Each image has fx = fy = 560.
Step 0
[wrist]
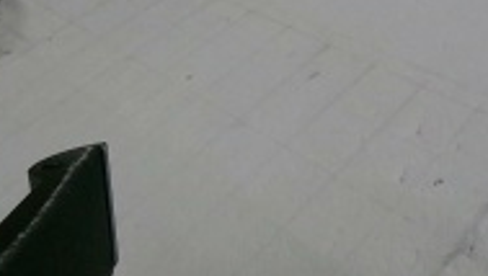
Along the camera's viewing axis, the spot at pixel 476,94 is 177mm out.
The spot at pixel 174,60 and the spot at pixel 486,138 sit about 111mm from each other.
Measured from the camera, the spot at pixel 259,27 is 217mm away.
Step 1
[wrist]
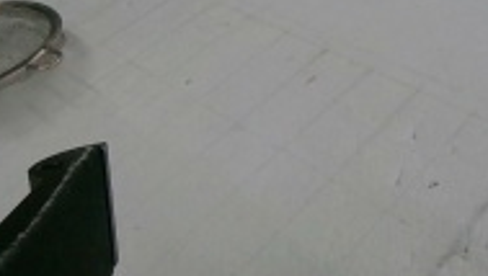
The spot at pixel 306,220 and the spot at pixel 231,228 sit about 21mm from each other.
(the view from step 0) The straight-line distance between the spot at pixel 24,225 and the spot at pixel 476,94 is 149mm.
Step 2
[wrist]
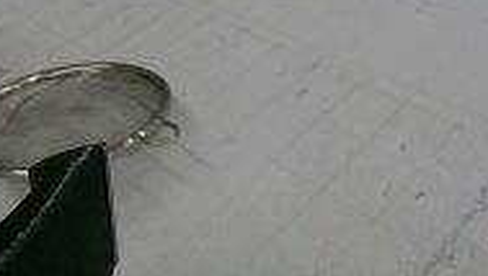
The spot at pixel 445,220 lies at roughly 155mm from the camera.
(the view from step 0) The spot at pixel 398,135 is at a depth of 169mm.
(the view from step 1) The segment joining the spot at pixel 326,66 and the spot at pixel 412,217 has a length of 70mm.
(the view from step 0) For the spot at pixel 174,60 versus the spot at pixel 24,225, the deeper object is the spot at pixel 174,60.
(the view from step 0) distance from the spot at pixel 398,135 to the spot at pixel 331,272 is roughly 52mm
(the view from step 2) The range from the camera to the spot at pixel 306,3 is 242mm.
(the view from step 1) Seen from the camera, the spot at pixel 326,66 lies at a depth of 200mm.
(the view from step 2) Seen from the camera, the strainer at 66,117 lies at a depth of 208mm.
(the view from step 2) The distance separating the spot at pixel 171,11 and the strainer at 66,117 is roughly 73mm.
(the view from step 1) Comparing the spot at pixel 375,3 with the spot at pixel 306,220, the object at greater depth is the spot at pixel 375,3.
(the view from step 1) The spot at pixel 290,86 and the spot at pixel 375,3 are 58mm apart.
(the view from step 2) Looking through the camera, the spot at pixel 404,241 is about 152mm away.
